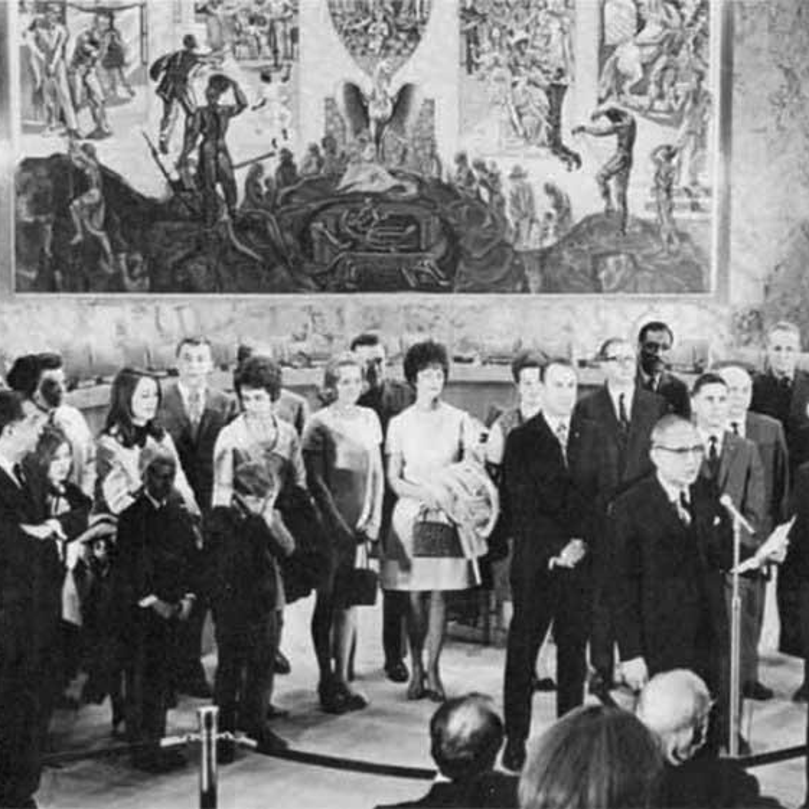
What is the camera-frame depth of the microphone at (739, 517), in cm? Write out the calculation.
Edge pixels: (721, 495), (751, 535)
Physical size parallel to the image plane: about 23.5 cm
Size in the image = sqrt((751 - 721)^2 + (535 - 495)^2) = 50 px
Focal length: about 1640 px
Distance from the camera = focal length * physical size / size in the image = 1640 * 23.5 / 50 = 770.8 cm
